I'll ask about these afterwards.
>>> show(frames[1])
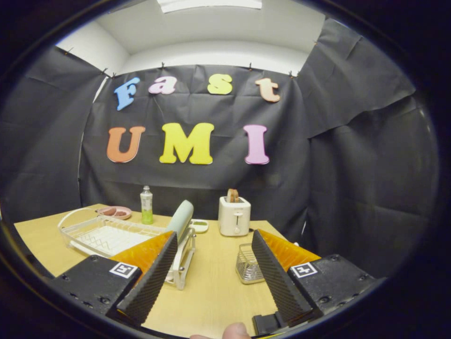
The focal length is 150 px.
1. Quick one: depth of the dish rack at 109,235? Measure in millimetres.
Approx. 381 mm.
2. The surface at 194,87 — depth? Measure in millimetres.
Approx. 927 mm.
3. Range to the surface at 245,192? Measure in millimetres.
Approx. 925 mm.
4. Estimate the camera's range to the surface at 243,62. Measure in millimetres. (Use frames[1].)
Approx. 978 mm.
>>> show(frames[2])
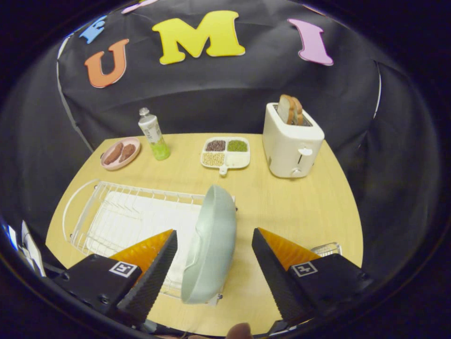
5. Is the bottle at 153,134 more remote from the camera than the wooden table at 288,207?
Yes.
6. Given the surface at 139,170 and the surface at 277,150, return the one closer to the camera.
The surface at 277,150.
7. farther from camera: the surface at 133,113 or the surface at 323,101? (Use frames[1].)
The surface at 133,113.
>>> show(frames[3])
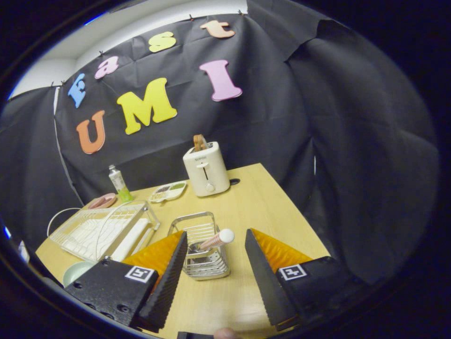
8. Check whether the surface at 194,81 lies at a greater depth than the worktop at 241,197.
Yes.
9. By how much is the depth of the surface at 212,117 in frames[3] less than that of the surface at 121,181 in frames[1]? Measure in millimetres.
140 mm.
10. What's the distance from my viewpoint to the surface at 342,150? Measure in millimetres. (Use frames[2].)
Approx. 668 mm.
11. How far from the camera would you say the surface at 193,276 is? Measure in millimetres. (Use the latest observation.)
Approx. 166 mm.
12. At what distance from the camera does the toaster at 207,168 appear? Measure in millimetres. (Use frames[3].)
Approx. 455 mm.
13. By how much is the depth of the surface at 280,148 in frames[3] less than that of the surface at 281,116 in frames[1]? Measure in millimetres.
169 mm.
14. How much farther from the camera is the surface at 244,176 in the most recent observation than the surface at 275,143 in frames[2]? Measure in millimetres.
228 mm.
